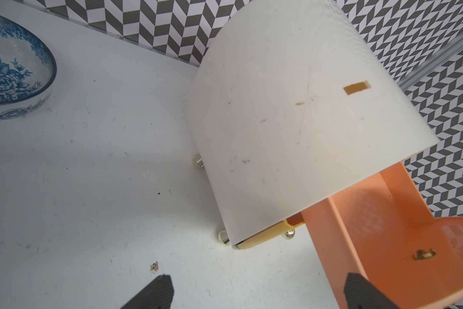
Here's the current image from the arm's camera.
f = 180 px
Q1. How much more forward travel do the fingers need to be level with the blue-and-white bowl near column 30, row 66? Round it. Write numbers in words.
A1. twenty centimetres

Q2. Please say if the blue-and-white bowl near column 30, row 66 is on the left or right of the tool.
A2. left

Q3. As viewed from the wrist camera, by how much is the blue-and-white bowl near column 30, row 66 above or below the gripper's line? Round it. Write numbers in words.
A3. up nine centimetres

